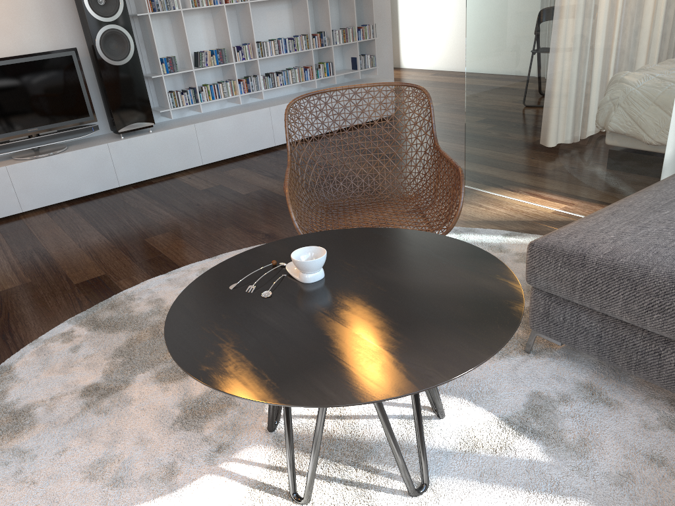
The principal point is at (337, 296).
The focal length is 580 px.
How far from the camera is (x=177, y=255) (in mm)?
2948

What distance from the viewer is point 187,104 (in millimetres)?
4327

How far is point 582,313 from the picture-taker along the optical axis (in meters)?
1.68

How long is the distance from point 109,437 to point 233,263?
2.14 ft

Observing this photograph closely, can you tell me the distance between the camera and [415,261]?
1.53m

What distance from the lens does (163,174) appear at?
4.26m

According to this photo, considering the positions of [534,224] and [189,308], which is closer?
[189,308]

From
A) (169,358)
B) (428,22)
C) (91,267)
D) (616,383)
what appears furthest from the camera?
(428,22)

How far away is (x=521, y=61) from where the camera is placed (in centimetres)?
286

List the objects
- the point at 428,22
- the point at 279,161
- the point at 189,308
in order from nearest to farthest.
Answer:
1. the point at 189,308
2. the point at 279,161
3. the point at 428,22

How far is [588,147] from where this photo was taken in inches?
107

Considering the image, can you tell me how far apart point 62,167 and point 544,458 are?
355 centimetres

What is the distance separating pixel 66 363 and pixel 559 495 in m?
1.71

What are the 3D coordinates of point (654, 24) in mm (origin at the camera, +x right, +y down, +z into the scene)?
(1261, -1082, 2316)

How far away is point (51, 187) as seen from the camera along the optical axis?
384cm

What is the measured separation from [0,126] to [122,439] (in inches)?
114

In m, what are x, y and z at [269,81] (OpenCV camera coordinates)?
(-0.54, -1.72, 4.66)

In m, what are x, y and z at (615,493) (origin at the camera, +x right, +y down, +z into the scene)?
(0.66, 0.47, 1.38)

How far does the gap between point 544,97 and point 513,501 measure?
2.12 metres

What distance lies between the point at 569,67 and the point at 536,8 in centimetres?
32

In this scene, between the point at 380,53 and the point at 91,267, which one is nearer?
the point at 91,267

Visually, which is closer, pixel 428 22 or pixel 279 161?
pixel 279 161

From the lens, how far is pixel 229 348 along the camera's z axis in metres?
1.24
